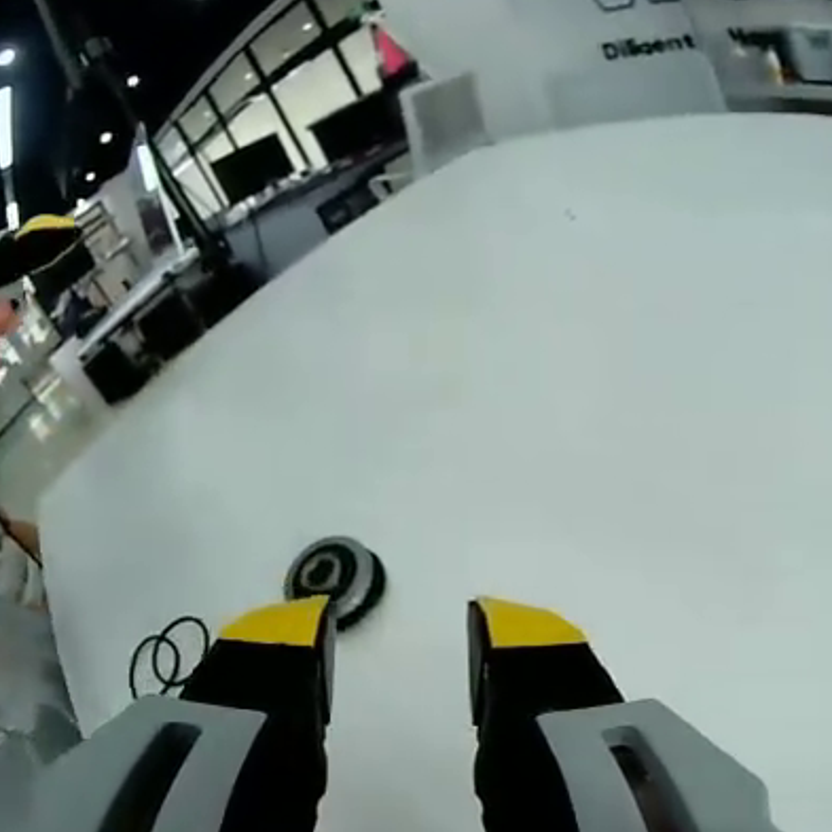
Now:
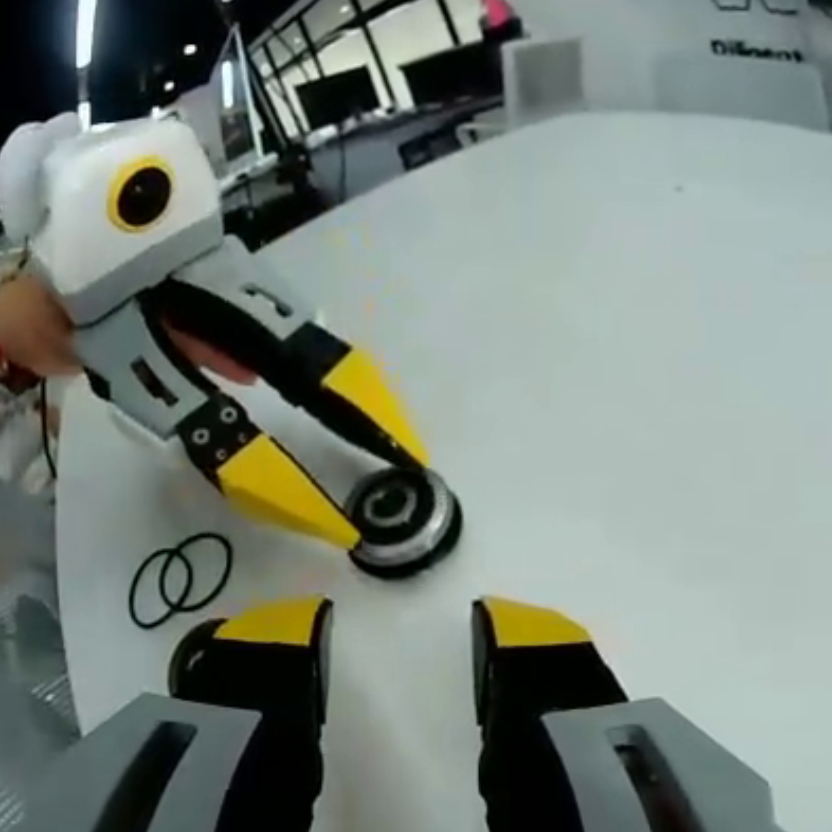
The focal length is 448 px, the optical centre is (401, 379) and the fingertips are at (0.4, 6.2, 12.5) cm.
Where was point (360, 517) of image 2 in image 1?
[300, 587]
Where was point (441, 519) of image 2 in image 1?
[364, 578]
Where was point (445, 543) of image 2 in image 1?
[370, 598]
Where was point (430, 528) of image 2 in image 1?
[356, 586]
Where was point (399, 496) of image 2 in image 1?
[328, 564]
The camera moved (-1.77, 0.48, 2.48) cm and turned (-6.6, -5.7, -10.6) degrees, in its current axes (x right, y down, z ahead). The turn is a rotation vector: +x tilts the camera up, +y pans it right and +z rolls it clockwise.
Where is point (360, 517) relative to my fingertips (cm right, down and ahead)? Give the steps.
Same point in image 1: (300, 587)
Lens distortion: too large to triangulate
Depth by eye ~ 15.0 cm
Right of the camera ~ -1.4 cm
Down from the camera ~ 4.8 cm
From the fingertips = (right, down, depth) - fingertips = (-1.4, 4.8, 15.0) - (0.4, 6.2, 12.5) = (-1.8, -1.4, 2.5) cm
Between the fingers? no
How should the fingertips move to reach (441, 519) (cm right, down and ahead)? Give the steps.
Same point in image 1: (364, 578)
Lens distortion: too large to triangulate
Depth by eye ~ 14.3 cm
Right of the camera = (x - centre x) * depth / focal length = (441 - 401) * 14.3 / 448 = 1.3 cm
Down from the camera = (y - centre y) * depth / focal length = (519 - 379) * 14.3 / 448 = 4.5 cm
From the fingertips = (right, down, depth) - fingertips = (1.3, 4.5, 14.3) - (0.4, 6.2, 12.5) = (0.9, -1.7, 1.8) cm
Between the fingers? no
